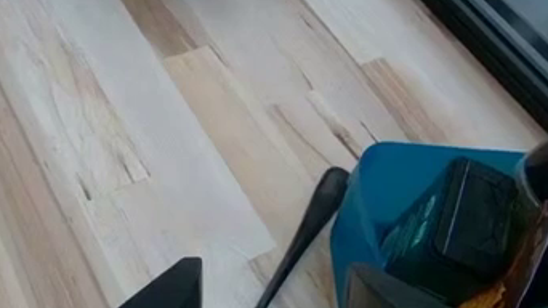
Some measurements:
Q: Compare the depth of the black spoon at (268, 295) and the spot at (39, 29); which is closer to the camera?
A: the black spoon at (268, 295)
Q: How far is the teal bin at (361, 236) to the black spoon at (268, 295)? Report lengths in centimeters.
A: 6.4 centimeters
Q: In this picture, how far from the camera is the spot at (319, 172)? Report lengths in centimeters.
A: 32.8 centimeters
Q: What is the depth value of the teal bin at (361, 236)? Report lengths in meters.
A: 0.240 meters
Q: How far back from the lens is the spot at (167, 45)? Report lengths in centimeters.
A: 35.8 centimeters
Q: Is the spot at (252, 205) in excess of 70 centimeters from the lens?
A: no
